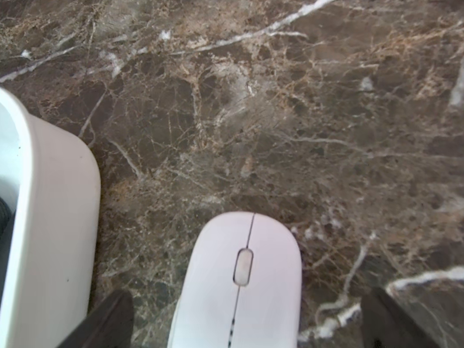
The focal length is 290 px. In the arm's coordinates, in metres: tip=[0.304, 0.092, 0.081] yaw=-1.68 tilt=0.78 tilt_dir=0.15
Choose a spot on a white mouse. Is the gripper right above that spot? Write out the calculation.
White mouse: pixel (232, 345)
Going straight down, the gripper lands at: (267, 284)
Error right in the picture ~ -0.015 m
Error up in the picture ~ -0.023 m
Picture right, in the arm's axes = (cos(yaw), sin(yaw)) = (cos(-1.68), sin(-1.68)) = (-0.109, -0.994)
Picture up, in the arm's axes = (-sin(yaw), cos(yaw)) = (0.994, -0.109)
Move = error right * picture right + error up * picture up = -0.015 * (-0.109, -0.994) + (-0.023) * (0.994, -0.109) = (-0.021, 0.017) m
Goal = tip + move = (0.304, 0.092) + (-0.021, 0.017) = (0.283, 0.109) m
Distance to move = sqrt((-0.021)**2 + 0.017**2) = 0.027 m
Lined up (within 0.02 m)? 0.027 >= 0.02, so no
